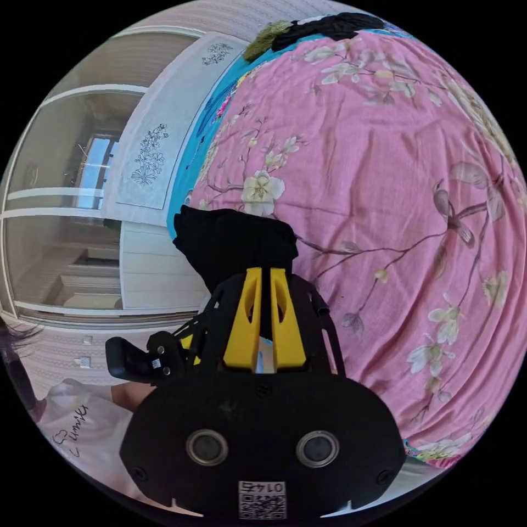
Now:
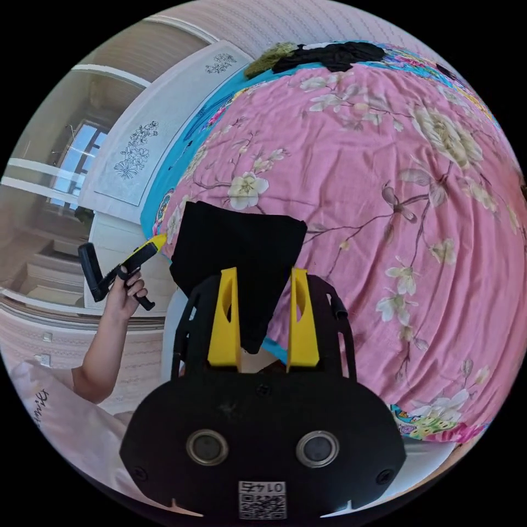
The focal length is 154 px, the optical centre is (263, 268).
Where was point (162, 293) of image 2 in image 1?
[197, 288]
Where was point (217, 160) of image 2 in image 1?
[228, 157]
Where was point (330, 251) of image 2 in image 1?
[363, 281]
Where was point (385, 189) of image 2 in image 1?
[437, 192]
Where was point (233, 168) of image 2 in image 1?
[243, 166]
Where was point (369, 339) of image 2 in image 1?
[392, 388]
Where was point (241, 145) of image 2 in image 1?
[250, 137]
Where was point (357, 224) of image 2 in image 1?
[401, 245]
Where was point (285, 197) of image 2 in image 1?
[305, 203]
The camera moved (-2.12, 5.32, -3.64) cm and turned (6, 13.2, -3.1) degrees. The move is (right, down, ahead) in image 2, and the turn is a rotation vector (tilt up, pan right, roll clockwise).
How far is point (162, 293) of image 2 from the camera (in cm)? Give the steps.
Same point in image 1: (197, 288)
Lens distortion: too large to triangulate
Depth ≈ 131.2 cm
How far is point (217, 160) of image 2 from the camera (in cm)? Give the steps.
Same point in image 1: (228, 157)
Lens distortion: too large to triangulate
Depth ≈ 36.9 cm
